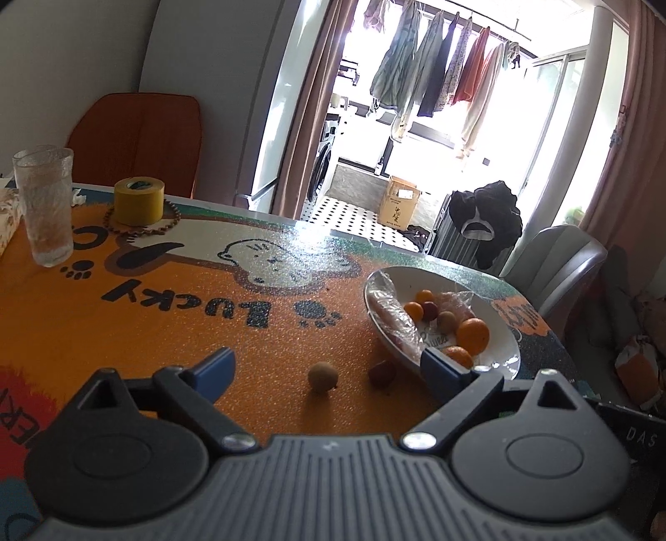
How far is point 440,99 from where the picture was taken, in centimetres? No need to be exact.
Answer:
188 centimetres.
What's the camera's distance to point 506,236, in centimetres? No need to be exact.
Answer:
Its depth is about 141 centimetres.
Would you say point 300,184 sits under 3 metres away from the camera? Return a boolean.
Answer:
true
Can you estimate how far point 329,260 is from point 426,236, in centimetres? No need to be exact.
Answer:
Looks like 243 centimetres.
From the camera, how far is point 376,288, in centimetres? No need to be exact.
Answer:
The camera is 33 centimetres from point 376,288.
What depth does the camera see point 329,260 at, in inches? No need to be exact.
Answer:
Its depth is about 17 inches.
